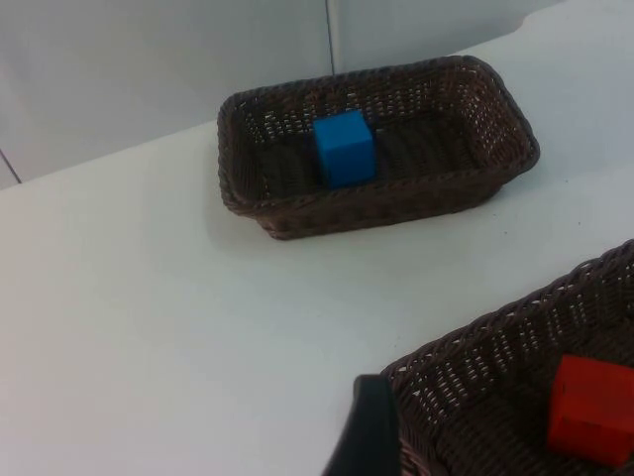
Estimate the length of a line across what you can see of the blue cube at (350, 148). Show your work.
Physical span ≈ 5.5 cm
Edge pixels: (318, 155), (374, 143)
Apparent span = √((374 − 318)² + (155 − 143)²) = 57 px
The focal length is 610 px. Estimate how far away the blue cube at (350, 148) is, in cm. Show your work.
Distance from the camera = focal length × physical span / apparent span = 610 × 5.5 / 57 = 58.9 cm
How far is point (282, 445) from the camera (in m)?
0.461
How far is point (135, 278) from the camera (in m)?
0.589
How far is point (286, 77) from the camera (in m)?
0.752
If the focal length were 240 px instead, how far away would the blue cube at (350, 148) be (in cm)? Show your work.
Distance from the camera = focal length × physical span / apparent span = 240 × 5.5 / 57 = 23.2 cm
